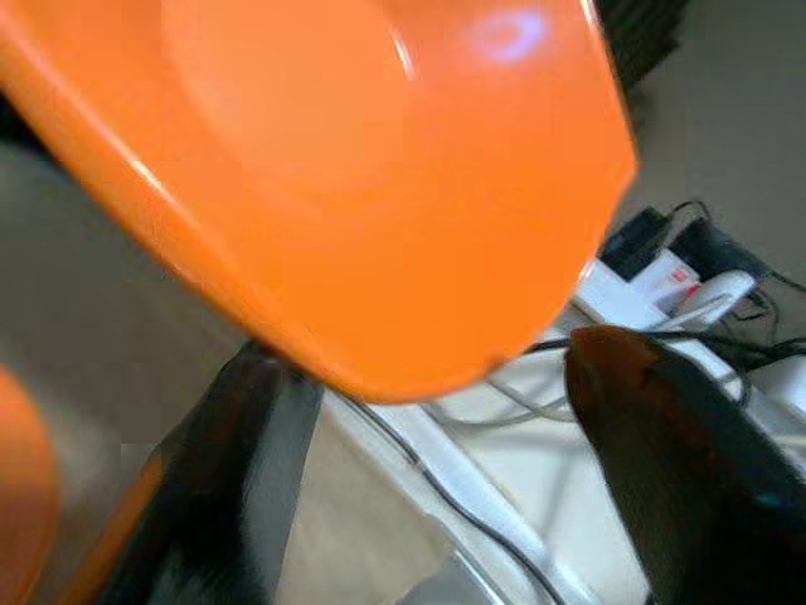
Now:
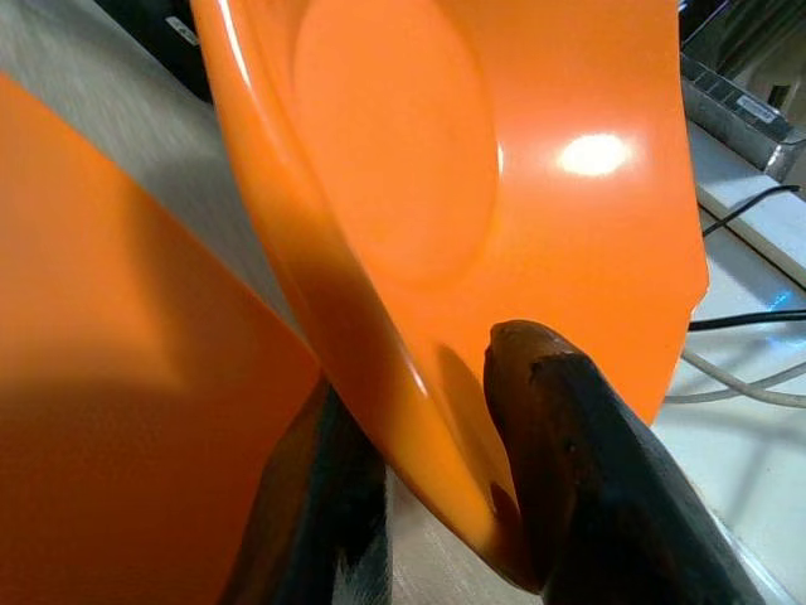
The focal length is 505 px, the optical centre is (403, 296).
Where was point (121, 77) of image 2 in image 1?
out of view
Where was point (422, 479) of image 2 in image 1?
moved
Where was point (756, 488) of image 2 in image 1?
[563, 500]
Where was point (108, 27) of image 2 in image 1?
out of view
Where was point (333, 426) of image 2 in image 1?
on the gripper
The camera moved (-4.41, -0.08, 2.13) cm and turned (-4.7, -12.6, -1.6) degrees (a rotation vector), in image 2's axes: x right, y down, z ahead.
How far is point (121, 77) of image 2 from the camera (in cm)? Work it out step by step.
Match in image 1: out of view, so can't triangulate
Estimated depth ≈ 25.4 cm
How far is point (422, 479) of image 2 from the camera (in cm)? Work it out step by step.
Match in image 1: it moved, so can't triangulate
Estimated depth ≈ 6.2 cm
